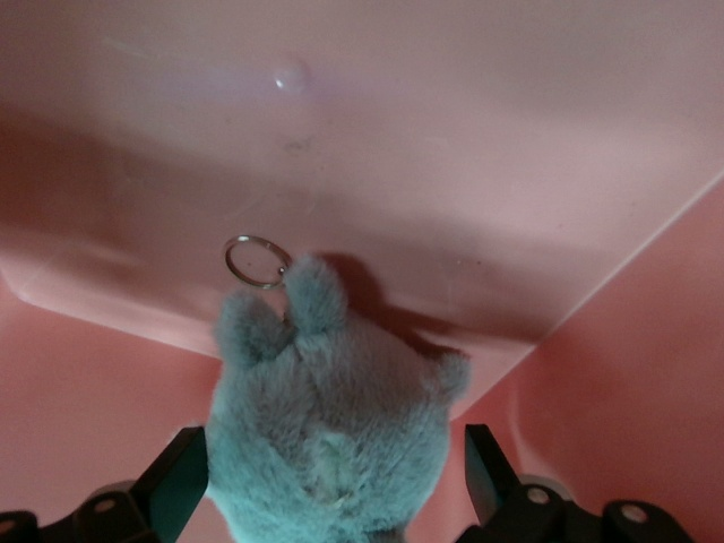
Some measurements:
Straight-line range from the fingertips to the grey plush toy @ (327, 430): 35mm.
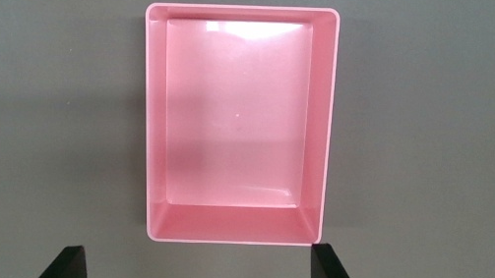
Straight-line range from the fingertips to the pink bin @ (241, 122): 436mm.
